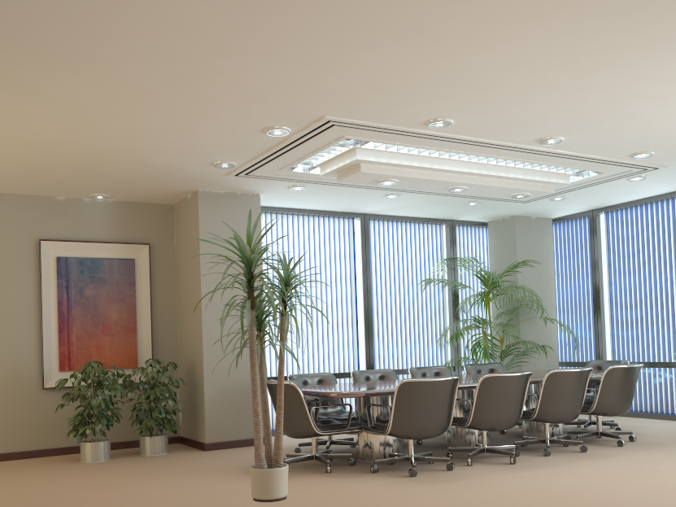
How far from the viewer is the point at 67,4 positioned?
398 cm

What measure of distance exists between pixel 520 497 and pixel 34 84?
14.9 feet

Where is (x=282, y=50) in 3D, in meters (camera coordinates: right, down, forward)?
(-0.35, -1.27, 4.67)

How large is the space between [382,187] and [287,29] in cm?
441

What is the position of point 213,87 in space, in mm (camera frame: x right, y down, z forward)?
(-892, -1179, 5265)

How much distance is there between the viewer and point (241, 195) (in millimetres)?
8748

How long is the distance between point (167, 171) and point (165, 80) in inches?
102

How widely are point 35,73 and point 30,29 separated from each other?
69cm

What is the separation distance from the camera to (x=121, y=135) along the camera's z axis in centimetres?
630

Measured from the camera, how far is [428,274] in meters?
11.0

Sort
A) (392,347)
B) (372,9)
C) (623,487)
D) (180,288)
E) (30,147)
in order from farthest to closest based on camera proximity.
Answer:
(392,347) > (180,288) > (30,147) > (623,487) > (372,9)

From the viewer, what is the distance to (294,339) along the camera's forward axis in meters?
9.72

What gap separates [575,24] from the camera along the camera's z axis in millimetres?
4486

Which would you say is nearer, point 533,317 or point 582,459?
point 582,459

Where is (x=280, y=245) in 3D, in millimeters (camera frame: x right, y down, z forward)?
(-785, -104, 9788)

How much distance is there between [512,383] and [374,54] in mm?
3351

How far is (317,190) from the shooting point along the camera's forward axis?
875 centimetres

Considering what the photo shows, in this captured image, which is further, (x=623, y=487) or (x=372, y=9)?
(x=623, y=487)

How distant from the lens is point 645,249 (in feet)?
33.3

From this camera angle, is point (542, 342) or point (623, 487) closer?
point (623, 487)

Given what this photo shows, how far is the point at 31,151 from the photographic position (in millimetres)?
6681

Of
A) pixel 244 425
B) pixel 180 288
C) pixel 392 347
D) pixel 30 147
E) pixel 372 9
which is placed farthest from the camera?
pixel 392 347

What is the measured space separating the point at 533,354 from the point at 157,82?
25.1ft
